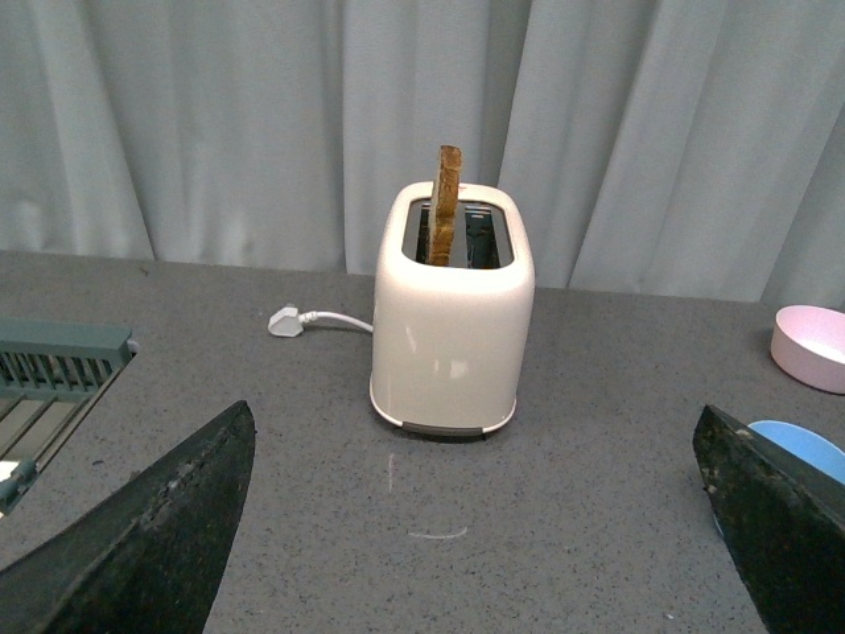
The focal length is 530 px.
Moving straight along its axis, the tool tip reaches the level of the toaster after 0.274 m.
